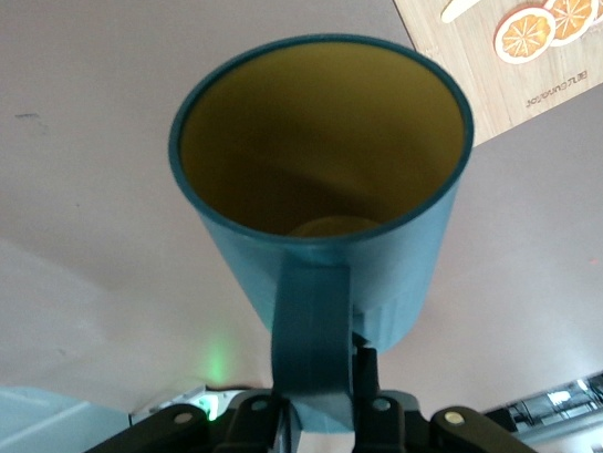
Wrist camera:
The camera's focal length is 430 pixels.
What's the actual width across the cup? 2.8 inches
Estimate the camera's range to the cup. 6.8 inches
